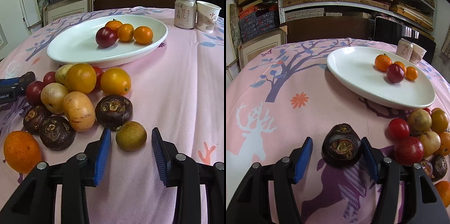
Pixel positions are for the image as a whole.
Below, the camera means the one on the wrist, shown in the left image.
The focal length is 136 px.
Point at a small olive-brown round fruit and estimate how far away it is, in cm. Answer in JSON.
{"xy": [131, 135], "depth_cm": 11.8}
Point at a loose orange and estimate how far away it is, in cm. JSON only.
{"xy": [22, 152], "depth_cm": 9.1}
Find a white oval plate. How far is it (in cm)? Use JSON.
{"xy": [73, 46], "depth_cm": 28.4}
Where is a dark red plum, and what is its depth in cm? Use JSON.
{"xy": [105, 37], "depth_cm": 23.3}
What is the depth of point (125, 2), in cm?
95.3
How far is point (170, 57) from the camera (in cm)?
23.2
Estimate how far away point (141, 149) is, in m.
0.128
